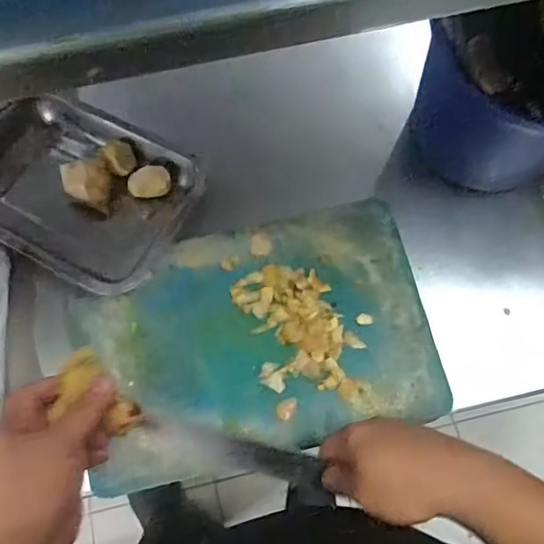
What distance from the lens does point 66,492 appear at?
384 mm

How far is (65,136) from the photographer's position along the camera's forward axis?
625mm

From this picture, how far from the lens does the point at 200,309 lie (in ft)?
1.814

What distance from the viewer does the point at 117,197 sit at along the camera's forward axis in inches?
23.69

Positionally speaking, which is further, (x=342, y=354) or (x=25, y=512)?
(x=342, y=354)

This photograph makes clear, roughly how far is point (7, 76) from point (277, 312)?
39.4cm

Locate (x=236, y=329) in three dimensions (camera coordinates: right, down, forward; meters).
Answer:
(-0.037, 0.059, 0.550)

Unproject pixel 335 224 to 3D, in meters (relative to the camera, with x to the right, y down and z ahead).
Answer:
(0.068, -0.051, 0.576)

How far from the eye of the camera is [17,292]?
558mm

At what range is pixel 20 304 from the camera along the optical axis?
22.02 inches

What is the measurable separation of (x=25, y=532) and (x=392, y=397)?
1.088 ft

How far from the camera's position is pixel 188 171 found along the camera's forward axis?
0.582 m

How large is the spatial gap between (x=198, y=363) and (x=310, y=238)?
6.89 inches

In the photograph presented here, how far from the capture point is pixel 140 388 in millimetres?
531

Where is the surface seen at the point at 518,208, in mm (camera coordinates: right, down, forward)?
(269, -69, 585)

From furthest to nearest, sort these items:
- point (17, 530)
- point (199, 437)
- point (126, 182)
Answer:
1. point (126, 182)
2. point (199, 437)
3. point (17, 530)

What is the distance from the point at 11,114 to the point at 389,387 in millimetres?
503

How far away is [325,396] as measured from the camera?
0.525 metres

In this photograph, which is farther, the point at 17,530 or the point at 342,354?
the point at 342,354

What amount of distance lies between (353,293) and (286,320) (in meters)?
0.075

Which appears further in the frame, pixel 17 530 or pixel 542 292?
pixel 542 292

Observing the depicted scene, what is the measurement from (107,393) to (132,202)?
0.255 metres

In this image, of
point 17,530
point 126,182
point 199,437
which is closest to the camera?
point 17,530
